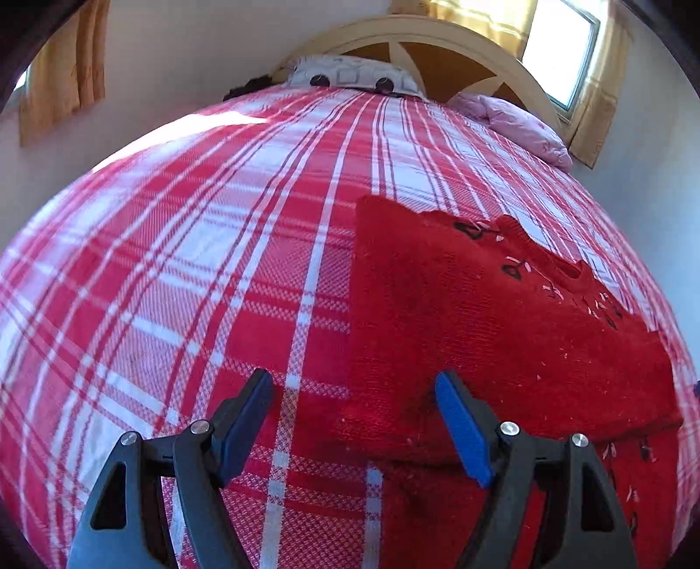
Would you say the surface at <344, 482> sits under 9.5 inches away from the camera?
Yes

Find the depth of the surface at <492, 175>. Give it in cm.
Its depth is about 39.5 centimeters.

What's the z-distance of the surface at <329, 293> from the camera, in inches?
That's 6.5 inches.

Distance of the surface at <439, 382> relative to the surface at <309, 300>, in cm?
Estimated: 8.8 centimeters.

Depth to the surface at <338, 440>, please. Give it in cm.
About 11.0 centimeters.

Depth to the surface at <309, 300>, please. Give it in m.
Estimated at 0.158 meters.

